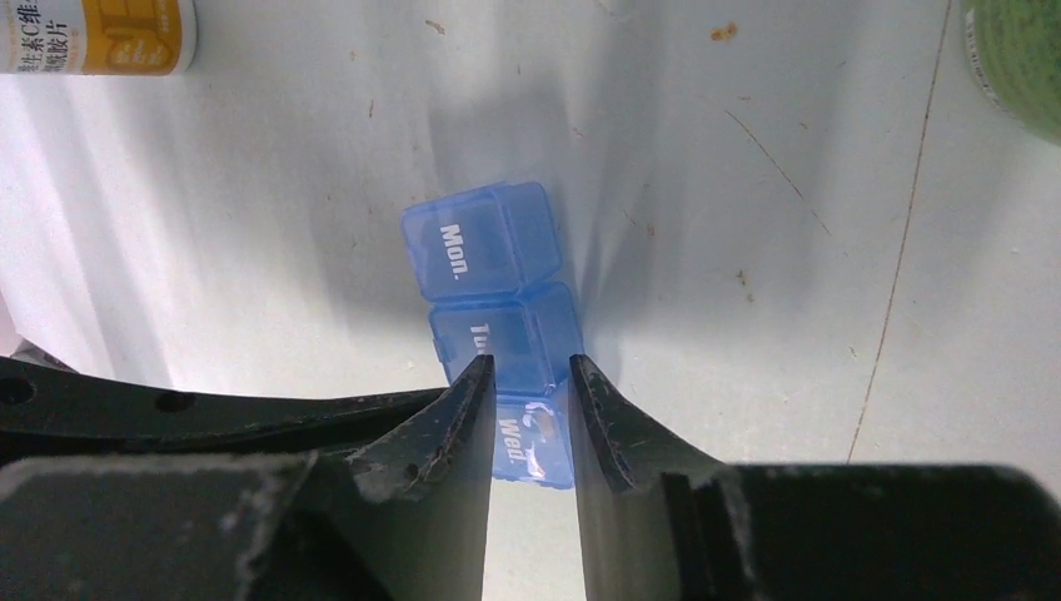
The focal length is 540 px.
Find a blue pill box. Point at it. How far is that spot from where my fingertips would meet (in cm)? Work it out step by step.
Where the fingertips would meet: pixel (533, 364), depth ≈ 14.9 cm
Blue pill box: pixel (481, 232), depth ≈ 14.1 cm
Forward = object depth - fingertip depth = 14.1 - 14.9 = -0.8 cm
Right of the fingertips ≈ -1.4 cm
Down from the fingertips ≈ -3.6 cm
Distance = sqrt(forward^2 + right^2 + down^2) = sqrt((-0.8)^2 + (-1.4)^2 + (-3.6)^2) = 3.9 cm
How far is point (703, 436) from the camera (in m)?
0.15
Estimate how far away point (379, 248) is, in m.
0.19
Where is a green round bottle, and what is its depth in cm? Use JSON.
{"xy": [1011, 25], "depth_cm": 9.0}
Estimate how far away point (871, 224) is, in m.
0.11
